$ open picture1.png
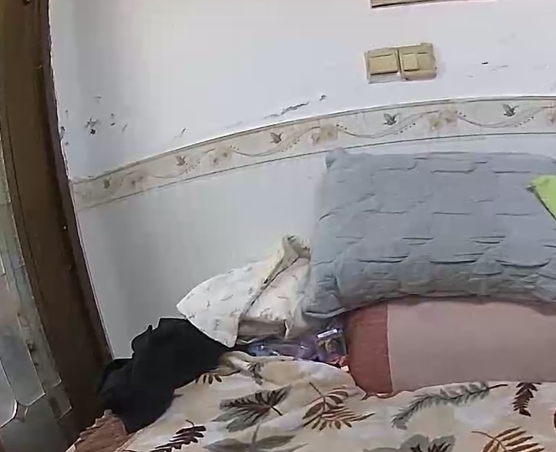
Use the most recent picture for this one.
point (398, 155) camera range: 103 cm
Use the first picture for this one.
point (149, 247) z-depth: 139 cm
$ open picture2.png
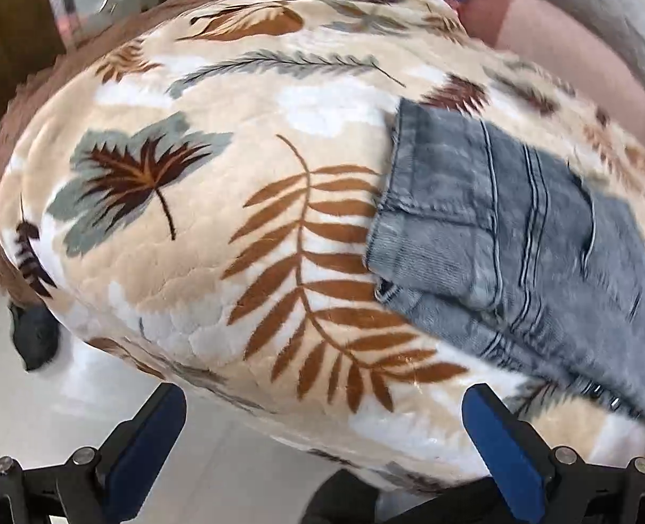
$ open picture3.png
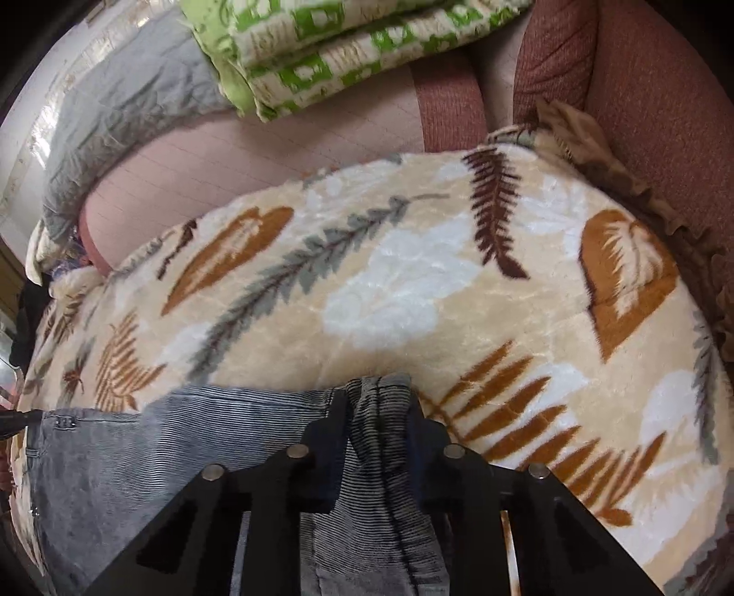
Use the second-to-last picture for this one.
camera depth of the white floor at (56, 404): 69 cm
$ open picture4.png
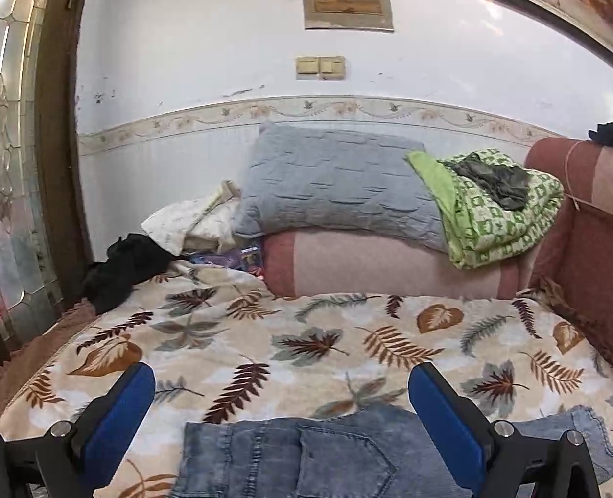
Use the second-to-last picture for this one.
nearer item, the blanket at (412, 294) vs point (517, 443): point (517, 443)
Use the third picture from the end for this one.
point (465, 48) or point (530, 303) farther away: point (465, 48)
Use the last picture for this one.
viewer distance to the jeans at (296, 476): 25 cm
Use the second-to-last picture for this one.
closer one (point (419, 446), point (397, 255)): point (419, 446)
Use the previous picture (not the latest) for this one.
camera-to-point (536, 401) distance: 13 cm
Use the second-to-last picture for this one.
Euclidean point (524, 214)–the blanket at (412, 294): 13 cm
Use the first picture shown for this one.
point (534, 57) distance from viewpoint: 94 cm
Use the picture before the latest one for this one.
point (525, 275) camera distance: 17 cm
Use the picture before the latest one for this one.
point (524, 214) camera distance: 21 cm
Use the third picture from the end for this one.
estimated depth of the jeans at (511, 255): 16 cm
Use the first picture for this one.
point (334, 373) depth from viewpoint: 89 cm
